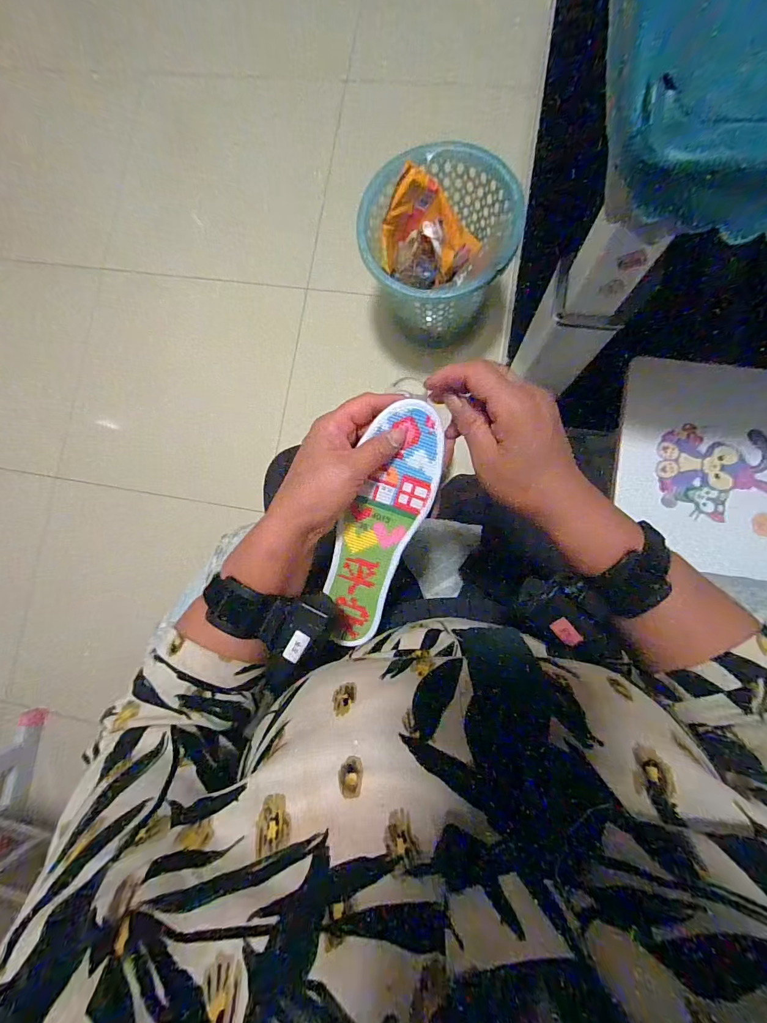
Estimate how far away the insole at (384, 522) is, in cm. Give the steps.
Opposite edges: (417, 398), (351, 648)
Physical span ≈ 21.2 cm
Span in the image = √((417 − 351)² + (648 − 398)²) = 259 px
Focal length ≈ 400 px
Depth = focal length × physical span / span in the image = 400 × 21.2 / 259 = 32.7 cm
